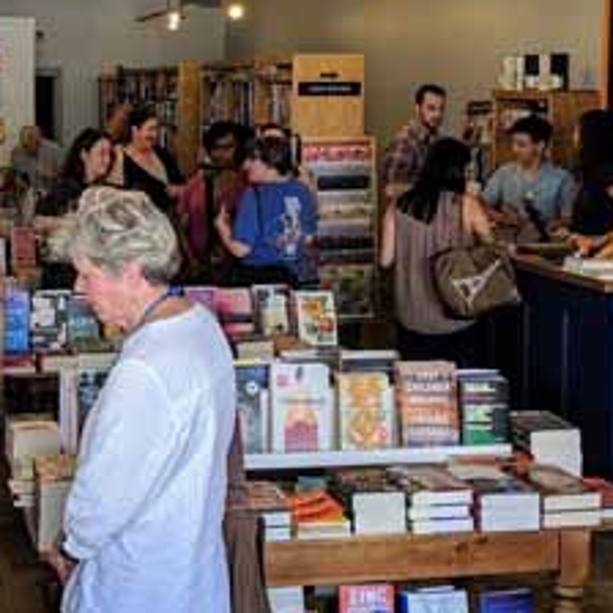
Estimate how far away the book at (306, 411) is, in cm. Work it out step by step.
Edges: (301, 359), (301, 452)
Physical span ≈ 26.5 cm
Span in the image = 452 - 359 = 93 px
Focal length ≈ 1240 px
Distance from the camera = focal length * physical span / span in the image = 1240 * 26.5 / 93 = 353.3 cm
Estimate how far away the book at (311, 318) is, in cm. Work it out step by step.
Edges: (315, 289), (315, 348)
Physical span ≈ 21.8 cm
Span in the image = 348 - 289 = 59 px
Distance from the camera = focal length * physical span / span in the image = 1240 * 21.8 / 59 = 458.2 cm
